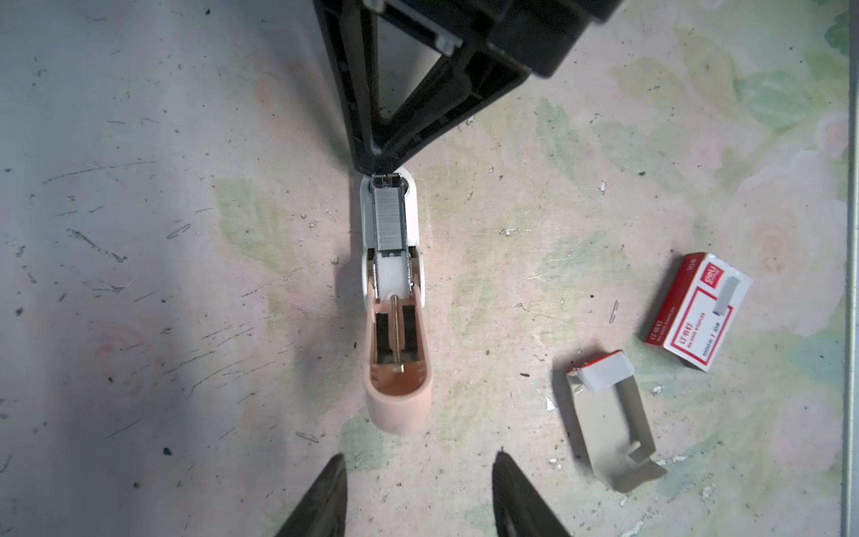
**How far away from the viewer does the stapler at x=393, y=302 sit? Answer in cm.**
12.4

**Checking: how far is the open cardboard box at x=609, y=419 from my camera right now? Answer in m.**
0.170

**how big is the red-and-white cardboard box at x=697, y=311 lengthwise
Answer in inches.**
2.0

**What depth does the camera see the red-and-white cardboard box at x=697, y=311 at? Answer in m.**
0.157

